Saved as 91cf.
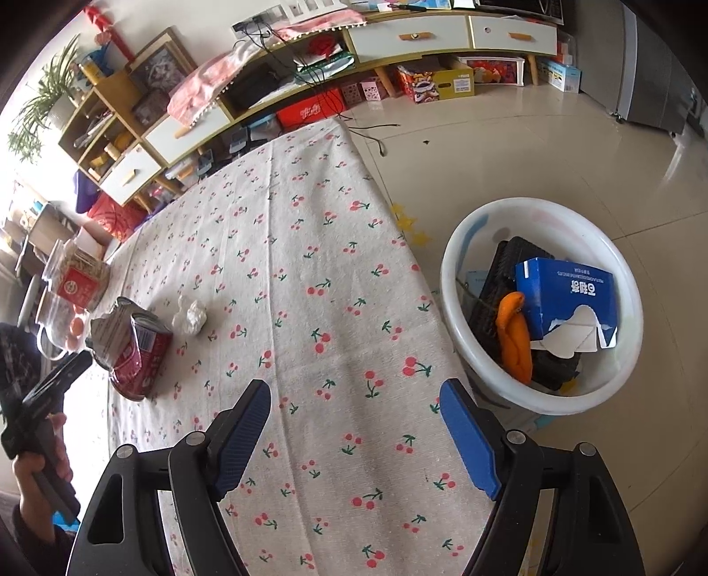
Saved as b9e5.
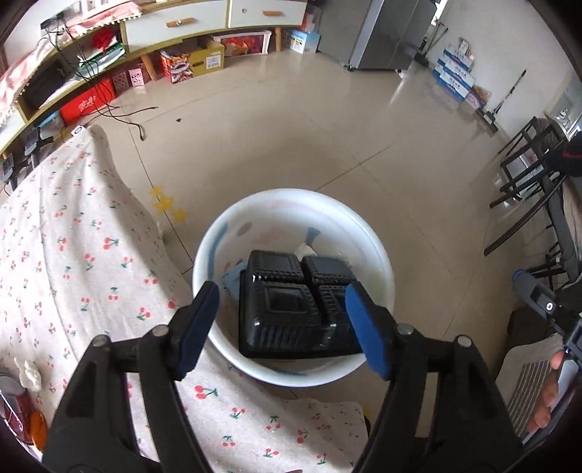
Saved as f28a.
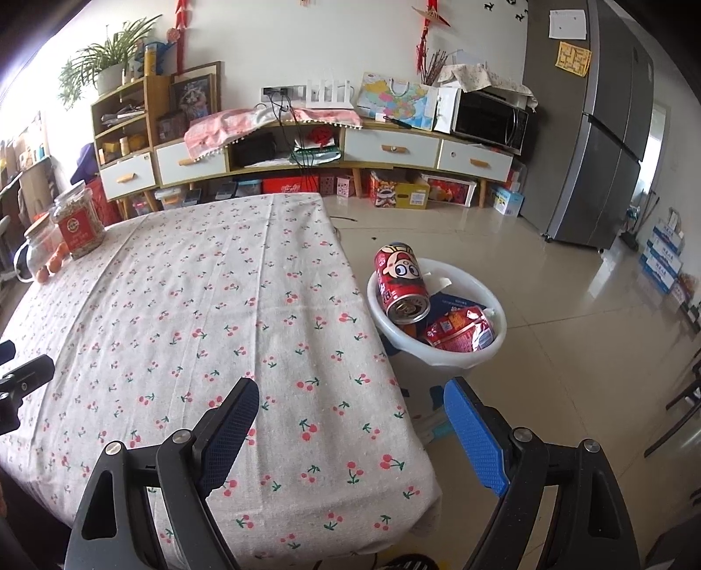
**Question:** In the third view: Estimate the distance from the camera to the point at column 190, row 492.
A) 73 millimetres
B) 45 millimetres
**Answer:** B

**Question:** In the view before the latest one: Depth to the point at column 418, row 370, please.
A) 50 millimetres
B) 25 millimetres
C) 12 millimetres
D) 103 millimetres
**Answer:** A

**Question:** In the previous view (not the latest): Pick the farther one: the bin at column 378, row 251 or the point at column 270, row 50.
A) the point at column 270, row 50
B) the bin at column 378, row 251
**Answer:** A

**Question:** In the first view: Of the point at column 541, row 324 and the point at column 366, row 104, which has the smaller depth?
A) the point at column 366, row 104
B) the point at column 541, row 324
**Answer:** B

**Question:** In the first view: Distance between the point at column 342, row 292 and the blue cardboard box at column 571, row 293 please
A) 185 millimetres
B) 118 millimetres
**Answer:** A

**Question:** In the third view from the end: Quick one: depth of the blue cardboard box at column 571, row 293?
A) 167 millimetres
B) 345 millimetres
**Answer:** A

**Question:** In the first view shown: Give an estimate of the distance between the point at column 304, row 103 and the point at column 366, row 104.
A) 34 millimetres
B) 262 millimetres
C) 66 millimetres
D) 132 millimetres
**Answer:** B

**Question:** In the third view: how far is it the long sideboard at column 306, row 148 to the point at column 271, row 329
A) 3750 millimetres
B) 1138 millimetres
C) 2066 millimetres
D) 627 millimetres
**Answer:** B

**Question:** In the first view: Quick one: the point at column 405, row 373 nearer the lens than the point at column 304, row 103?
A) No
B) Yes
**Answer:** B

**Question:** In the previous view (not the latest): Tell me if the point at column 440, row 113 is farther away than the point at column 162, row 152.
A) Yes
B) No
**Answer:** A

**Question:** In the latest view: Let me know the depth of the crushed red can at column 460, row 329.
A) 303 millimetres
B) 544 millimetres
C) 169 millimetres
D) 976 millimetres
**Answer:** A

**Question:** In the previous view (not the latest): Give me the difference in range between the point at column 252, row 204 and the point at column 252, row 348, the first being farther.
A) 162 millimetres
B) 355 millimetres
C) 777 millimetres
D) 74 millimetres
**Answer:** D

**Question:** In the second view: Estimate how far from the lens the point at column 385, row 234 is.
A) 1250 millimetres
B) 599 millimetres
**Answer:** B

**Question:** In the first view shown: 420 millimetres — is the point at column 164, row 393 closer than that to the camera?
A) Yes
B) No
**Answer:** A

